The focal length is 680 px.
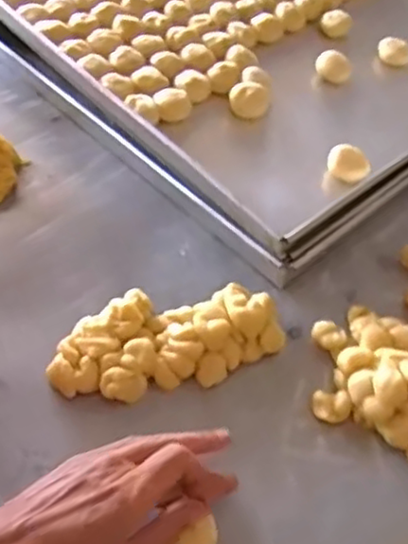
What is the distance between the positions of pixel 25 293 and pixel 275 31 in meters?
0.436

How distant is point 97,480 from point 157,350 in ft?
0.457

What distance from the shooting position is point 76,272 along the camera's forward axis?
59.5cm

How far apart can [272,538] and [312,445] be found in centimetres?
7.3

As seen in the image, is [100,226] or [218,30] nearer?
[100,226]

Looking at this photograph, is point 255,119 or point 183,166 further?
point 255,119

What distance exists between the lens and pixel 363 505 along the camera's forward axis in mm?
481

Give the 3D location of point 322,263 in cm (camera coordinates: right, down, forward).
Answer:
(10.8, -0.8, 62.0)

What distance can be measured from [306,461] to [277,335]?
0.098 m

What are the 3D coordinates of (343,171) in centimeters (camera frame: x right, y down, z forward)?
(13.2, -9.5, 63.1)

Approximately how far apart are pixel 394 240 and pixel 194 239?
0.192m

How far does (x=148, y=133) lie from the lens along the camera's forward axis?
62.4cm

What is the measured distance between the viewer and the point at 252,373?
1.755 ft

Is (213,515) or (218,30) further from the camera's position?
(218,30)

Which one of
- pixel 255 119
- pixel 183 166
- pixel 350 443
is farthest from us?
pixel 255 119

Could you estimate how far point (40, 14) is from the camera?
726mm

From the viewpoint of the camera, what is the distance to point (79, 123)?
71.0 cm

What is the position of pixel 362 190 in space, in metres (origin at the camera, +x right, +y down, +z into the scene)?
(0.145, -0.075, 0.613)

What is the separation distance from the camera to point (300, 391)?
20.92 inches

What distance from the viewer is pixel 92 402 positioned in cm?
51.2

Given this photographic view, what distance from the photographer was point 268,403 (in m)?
0.520

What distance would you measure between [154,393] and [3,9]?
472 millimetres

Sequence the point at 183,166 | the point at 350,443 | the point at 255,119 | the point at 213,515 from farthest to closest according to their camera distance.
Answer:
the point at 255,119 → the point at 183,166 → the point at 350,443 → the point at 213,515
